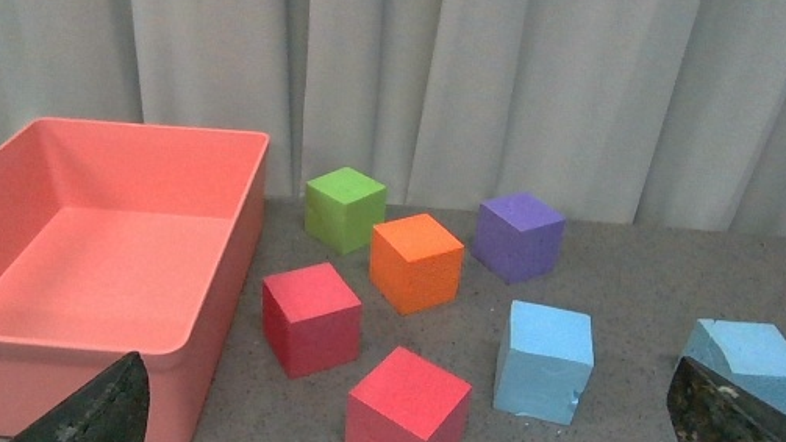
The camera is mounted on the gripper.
Estimate the camera's range to the block at pixel <407, 409>. Answer: 39.3 centimeters
